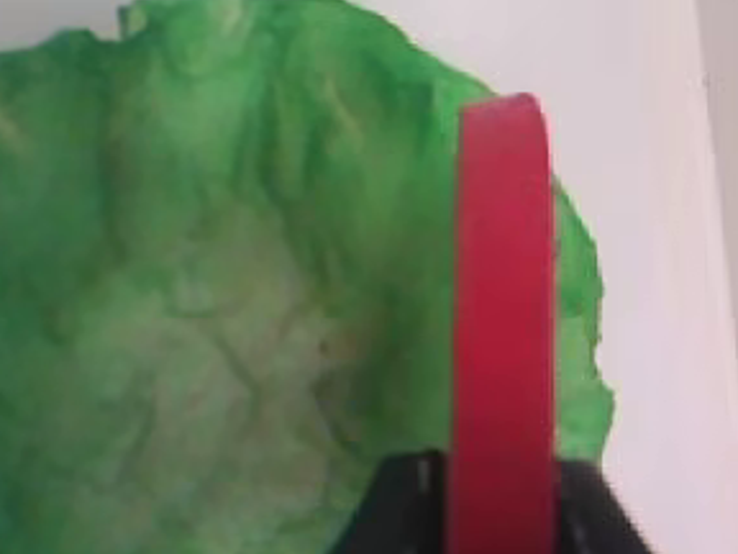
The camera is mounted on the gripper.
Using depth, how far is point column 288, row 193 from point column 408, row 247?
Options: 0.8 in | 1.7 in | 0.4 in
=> 0.8 in
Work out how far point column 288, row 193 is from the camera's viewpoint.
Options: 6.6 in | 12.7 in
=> 6.6 in
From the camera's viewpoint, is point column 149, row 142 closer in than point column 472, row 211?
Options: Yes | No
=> No
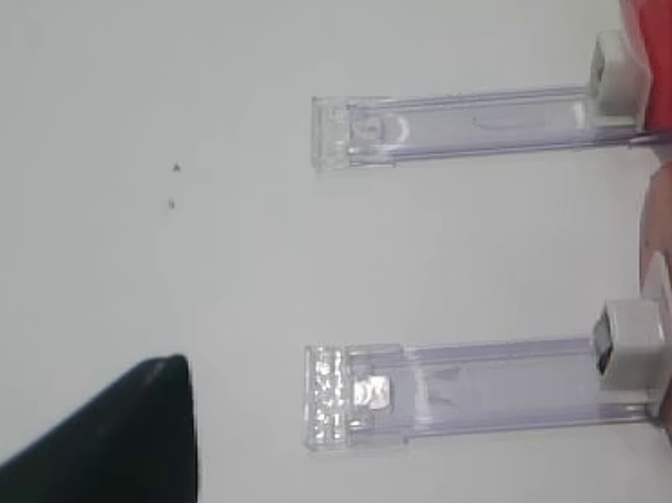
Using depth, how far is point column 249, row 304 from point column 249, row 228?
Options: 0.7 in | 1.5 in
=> 1.5 in
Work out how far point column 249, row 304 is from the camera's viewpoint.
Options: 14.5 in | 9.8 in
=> 14.5 in
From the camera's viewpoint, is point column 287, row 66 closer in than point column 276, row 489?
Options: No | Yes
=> No
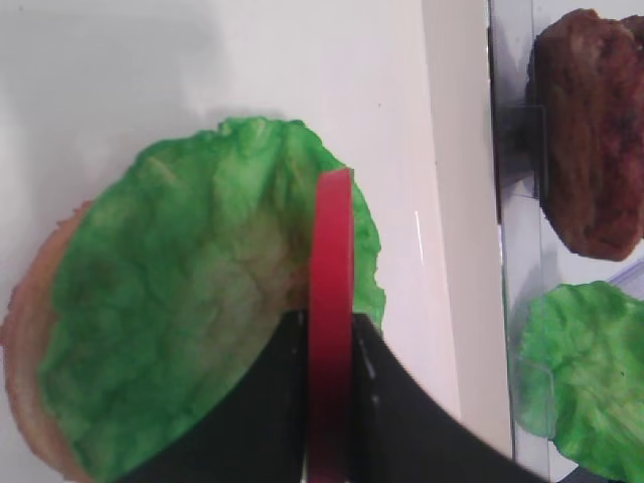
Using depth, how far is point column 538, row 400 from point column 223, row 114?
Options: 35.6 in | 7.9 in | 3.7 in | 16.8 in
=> 7.9 in
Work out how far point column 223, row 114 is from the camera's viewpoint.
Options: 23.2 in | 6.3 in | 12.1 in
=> 6.3 in
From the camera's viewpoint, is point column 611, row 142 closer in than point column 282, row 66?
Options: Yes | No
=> Yes
